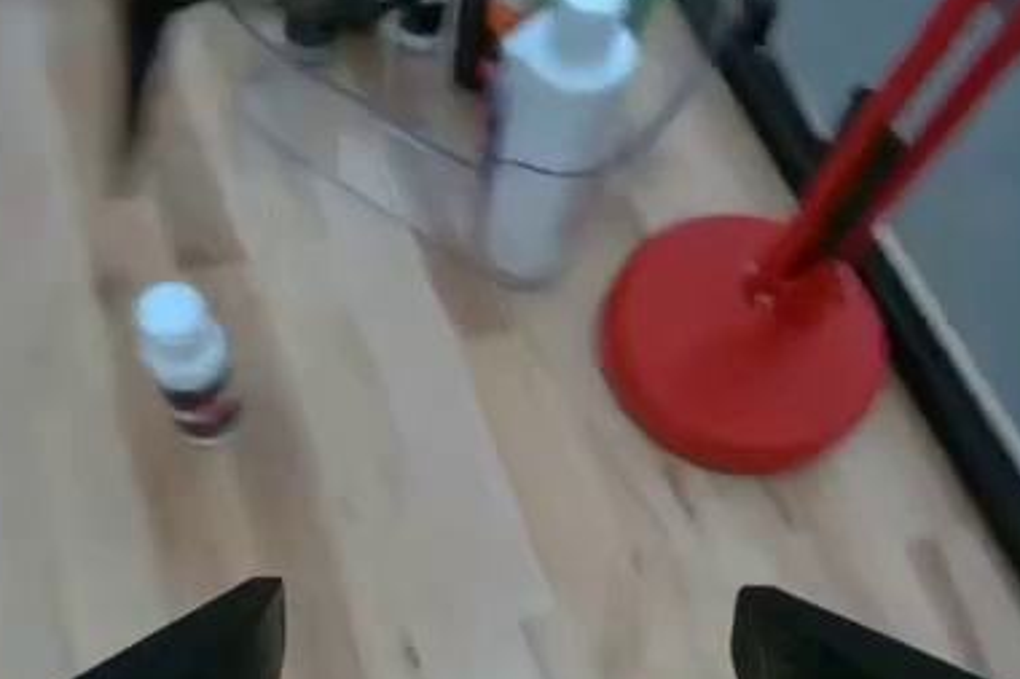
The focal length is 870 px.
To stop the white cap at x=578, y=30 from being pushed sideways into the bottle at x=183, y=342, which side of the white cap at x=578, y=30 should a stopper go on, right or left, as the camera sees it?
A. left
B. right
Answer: A. left
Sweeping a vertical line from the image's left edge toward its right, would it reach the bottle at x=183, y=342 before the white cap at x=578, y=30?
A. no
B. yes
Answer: B. yes
